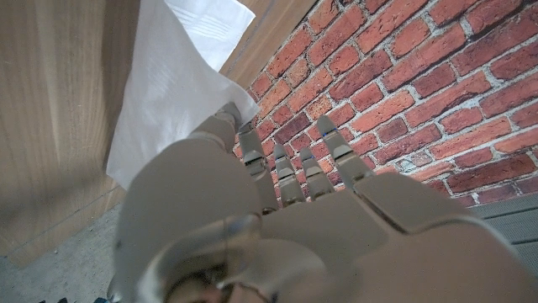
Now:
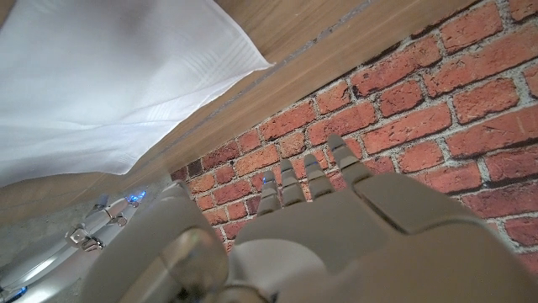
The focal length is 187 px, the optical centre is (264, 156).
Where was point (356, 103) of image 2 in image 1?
[344, 11]
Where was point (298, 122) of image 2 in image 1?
[298, 50]
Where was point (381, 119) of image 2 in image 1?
[369, 17]
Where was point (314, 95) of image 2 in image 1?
[306, 19]
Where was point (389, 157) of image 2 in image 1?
[383, 49]
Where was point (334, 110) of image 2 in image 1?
[327, 26]
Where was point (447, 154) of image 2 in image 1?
[432, 25]
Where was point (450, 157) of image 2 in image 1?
[435, 27]
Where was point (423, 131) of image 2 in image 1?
[408, 13]
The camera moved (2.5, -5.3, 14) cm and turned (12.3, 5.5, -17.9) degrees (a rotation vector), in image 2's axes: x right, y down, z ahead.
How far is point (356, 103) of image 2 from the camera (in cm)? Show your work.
In image 1: (344, 11)
Lens distortion: small, but non-square pixels can throw off triangulation
Estimated depth ~ 49.2 cm
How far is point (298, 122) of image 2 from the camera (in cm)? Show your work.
In image 1: (298, 50)
Lens distortion: small, but non-square pixels can throw off triangulation
Estimated depth ~ 56.7 cm
